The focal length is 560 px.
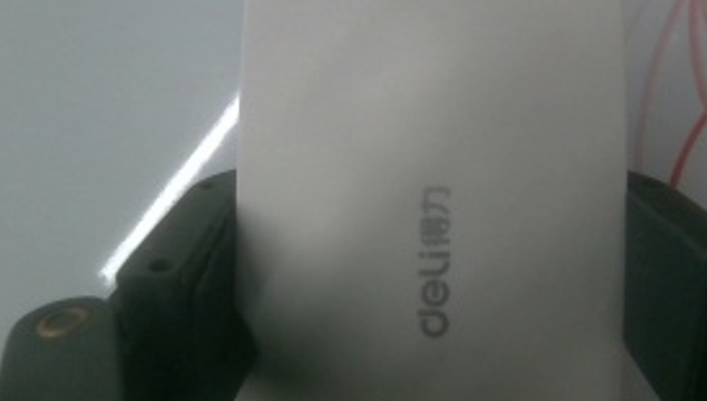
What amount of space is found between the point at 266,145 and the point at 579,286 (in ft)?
0.17

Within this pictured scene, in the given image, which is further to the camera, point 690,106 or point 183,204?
point 690,106

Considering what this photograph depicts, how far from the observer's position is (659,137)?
0.11 m

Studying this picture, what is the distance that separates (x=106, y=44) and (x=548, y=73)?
8.6 cm

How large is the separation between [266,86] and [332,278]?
0.03 meters

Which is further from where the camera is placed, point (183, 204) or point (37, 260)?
point (37, 260)

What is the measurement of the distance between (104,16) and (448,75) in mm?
74

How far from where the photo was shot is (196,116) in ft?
0.37

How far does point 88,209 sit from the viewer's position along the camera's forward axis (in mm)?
113

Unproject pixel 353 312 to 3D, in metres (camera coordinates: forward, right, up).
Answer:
(0.084, 0.000, -0.017)

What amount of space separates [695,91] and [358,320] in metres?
0.09

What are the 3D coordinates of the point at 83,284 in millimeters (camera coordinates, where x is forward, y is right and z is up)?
(113, -54, -17)

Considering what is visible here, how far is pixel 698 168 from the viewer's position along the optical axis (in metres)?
0.11

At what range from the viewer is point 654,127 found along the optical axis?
0.11m

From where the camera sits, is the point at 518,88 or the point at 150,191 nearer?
the point at 518,88

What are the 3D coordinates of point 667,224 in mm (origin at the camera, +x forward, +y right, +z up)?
(74, 43, -3)

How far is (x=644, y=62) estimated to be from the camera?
113 mm

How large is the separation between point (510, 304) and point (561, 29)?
4.2 cm

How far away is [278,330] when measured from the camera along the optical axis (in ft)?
0.28

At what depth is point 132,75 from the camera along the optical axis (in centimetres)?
11.2

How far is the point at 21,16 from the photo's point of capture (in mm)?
113
